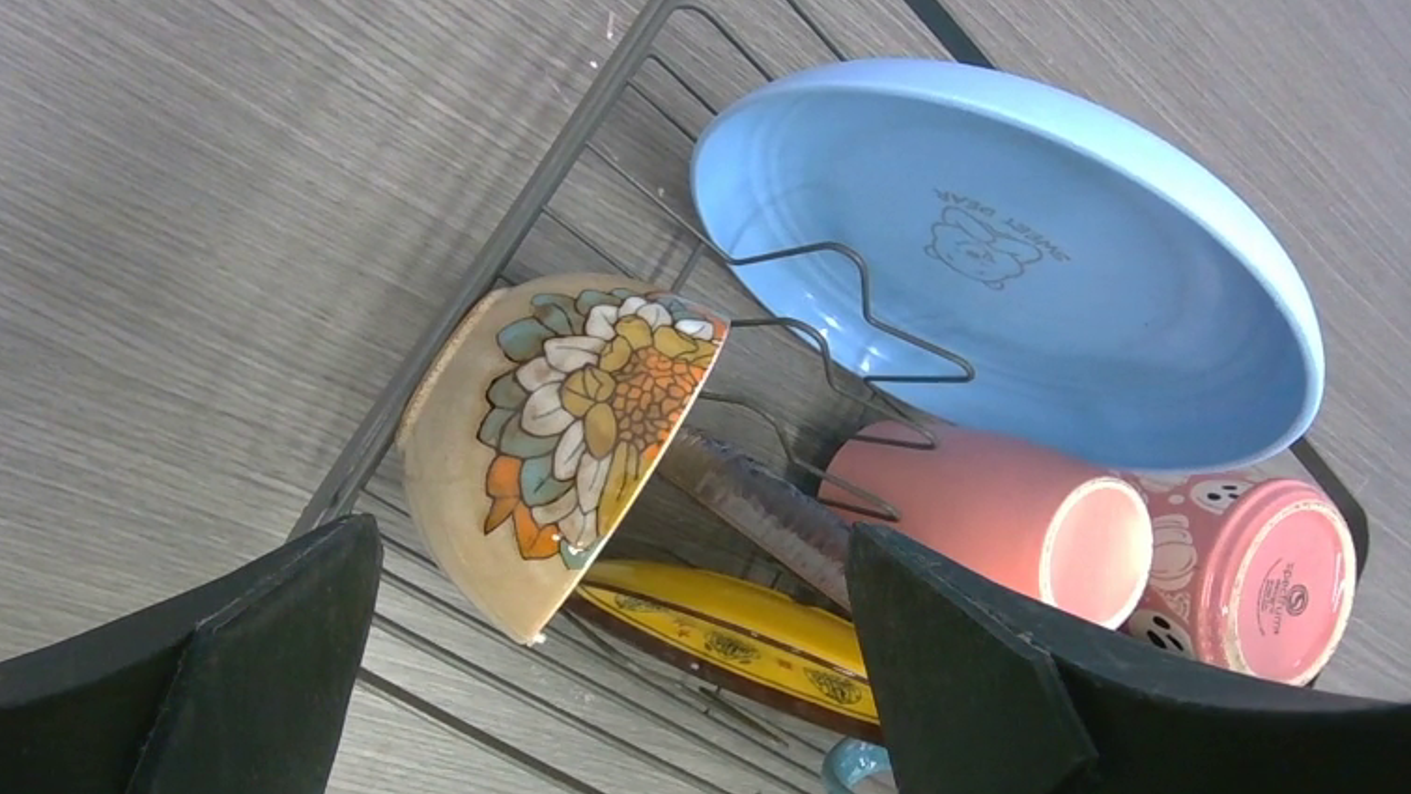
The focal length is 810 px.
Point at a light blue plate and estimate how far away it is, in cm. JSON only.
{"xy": [1071, 260], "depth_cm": 24.7}
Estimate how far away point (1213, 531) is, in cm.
29.0
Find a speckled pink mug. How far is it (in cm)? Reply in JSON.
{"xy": [1243, 608], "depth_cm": 28.9}
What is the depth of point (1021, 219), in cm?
24.4
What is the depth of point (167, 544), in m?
0.27
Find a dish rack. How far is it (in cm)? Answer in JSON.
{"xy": [621, 228], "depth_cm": 32.5}
